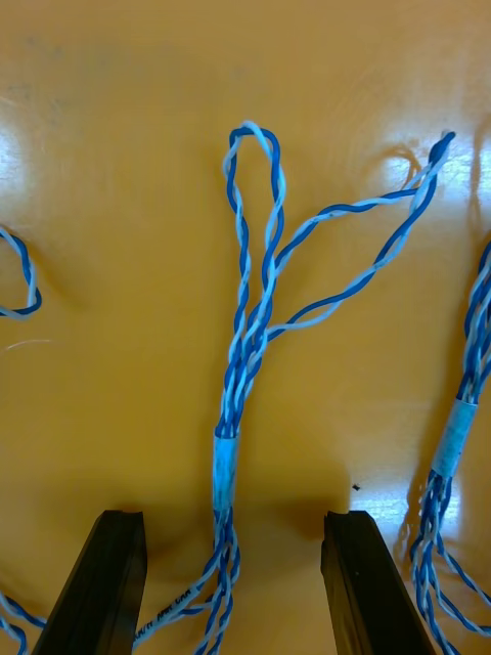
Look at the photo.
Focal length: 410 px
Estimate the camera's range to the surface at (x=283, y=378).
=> 9.4 centimetres.
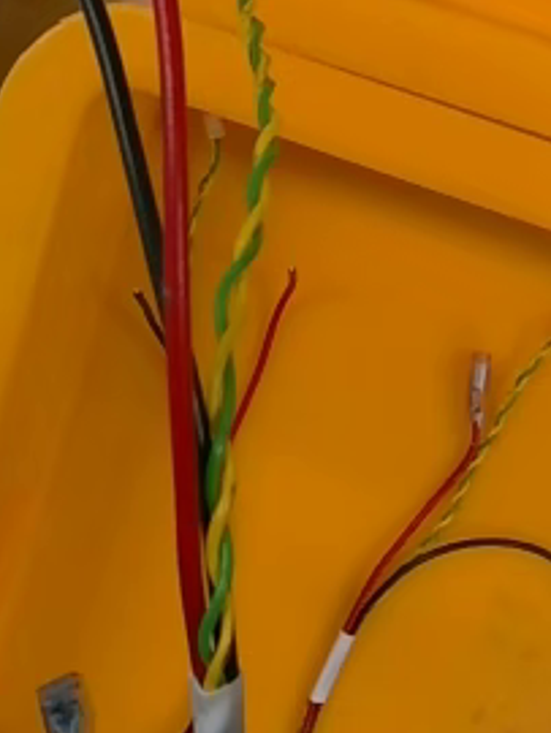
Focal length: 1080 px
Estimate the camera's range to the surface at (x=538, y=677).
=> 29.6 centimetres.
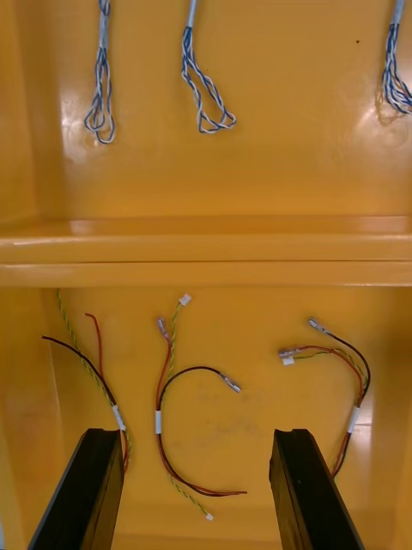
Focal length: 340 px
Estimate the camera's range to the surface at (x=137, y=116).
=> 23.2 centimetres.
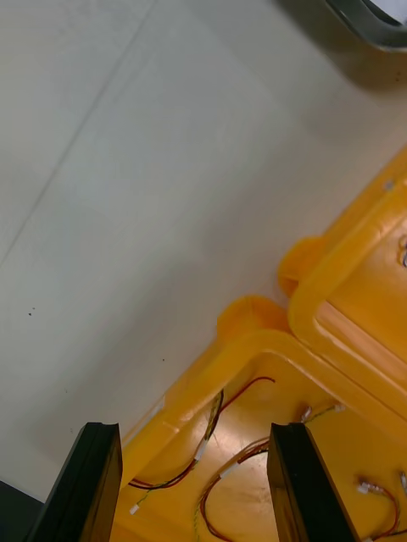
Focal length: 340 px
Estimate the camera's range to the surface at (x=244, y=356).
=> 18.9 centimetres.
